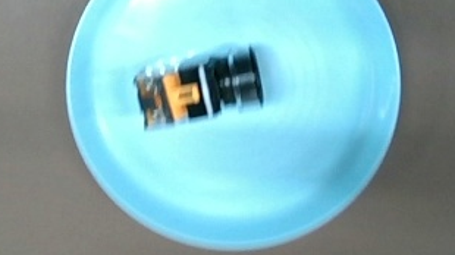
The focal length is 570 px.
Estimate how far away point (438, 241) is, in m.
0.341
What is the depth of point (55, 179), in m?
0.352
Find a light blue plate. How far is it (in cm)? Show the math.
Position in the image: (251, 179)
Endpoints: (66, 85), (399, 85)
Size in the image = 399 − 66 = 333 px
Physical size ≈ 18.5 cm
Distance from the camera = focal length × physical size / size in the image = 570 × 18.5 / 333 = 31.7 cm
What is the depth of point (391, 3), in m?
0.321
